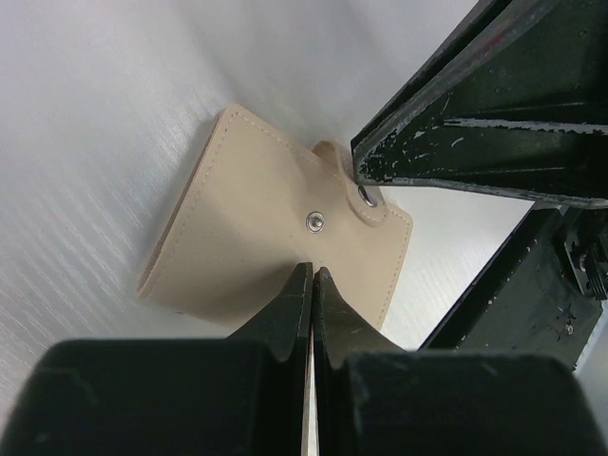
The straight-line distance between the gripper tips and the tan card holder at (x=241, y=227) is 0.03 m.
